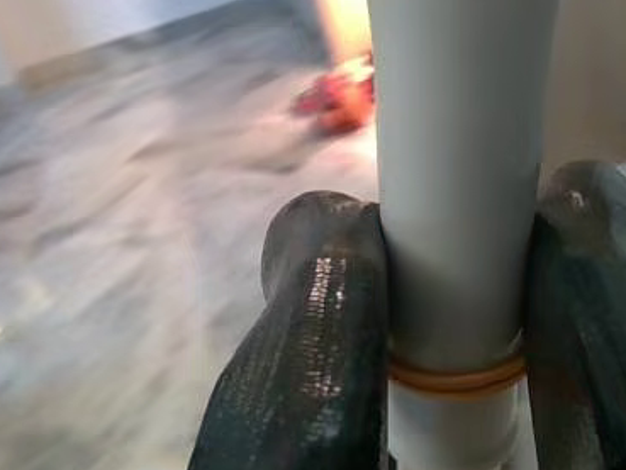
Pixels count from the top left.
Q: Can you tell how far pixel (392,121) is from the camera?
A: roughly 7.8 cm
Q: Now find how far the broom @ (448,89) is from pixel (521,43).
A: roughly 0.9 cm
Q: What's the z-distance of pixel (435,450) from the camera?
A: roughly 10.2 cm
Q: Which one is closer up, pixel (521,43) or pixel (480,382)?
A: pixel (521,43)
Q: 10 cm: is the broom @ (448,89) farther than that from the camera? True or false?
A: false
Q: From this vantage point, how far off is pixel (404,11)?
A: roughly 6.7 cm
Q: What is the distance between pixel (480,382) and pixel (435,450), measured point to point?
A: roughly 1.7 cm
